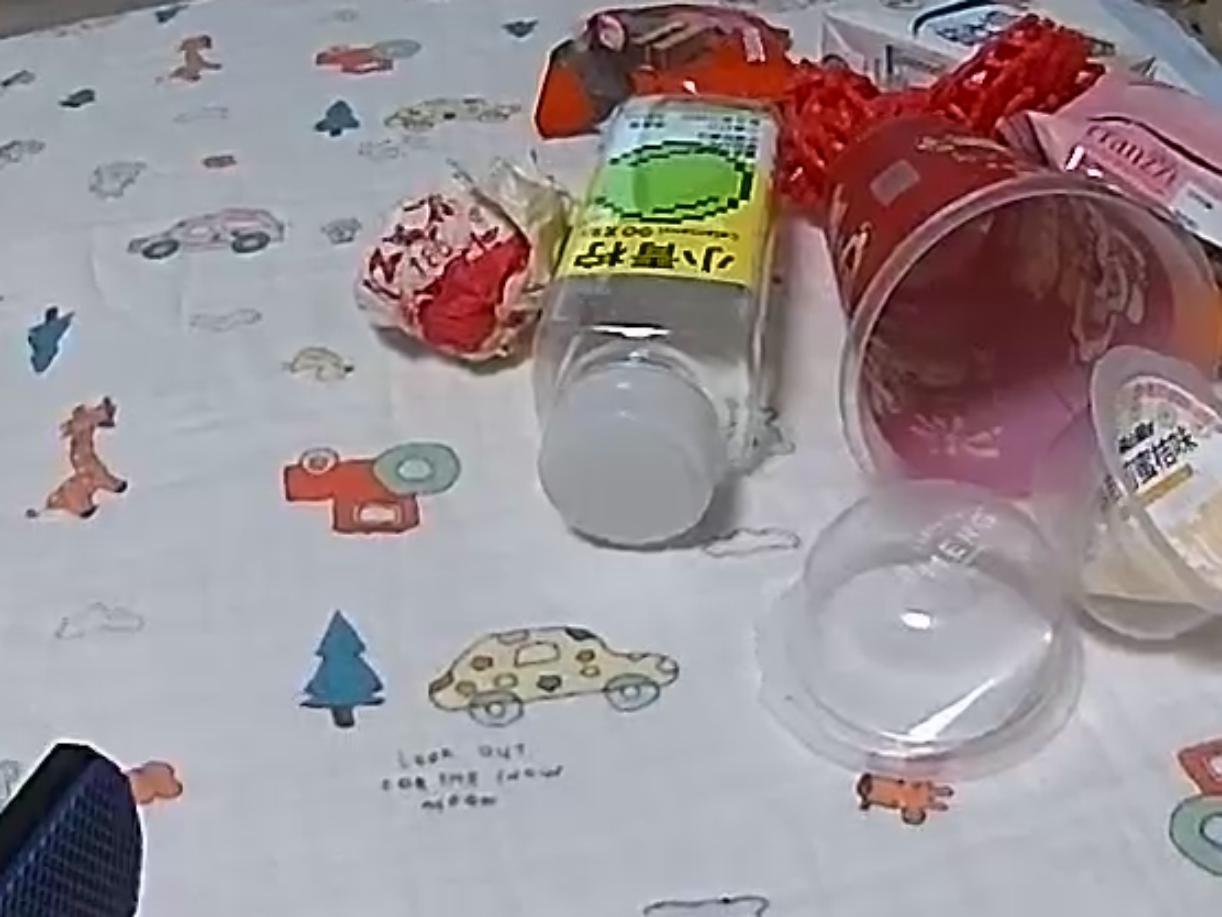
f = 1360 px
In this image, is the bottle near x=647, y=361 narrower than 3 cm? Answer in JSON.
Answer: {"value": false}
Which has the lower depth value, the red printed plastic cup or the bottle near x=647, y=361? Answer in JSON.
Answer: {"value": "bottle"}
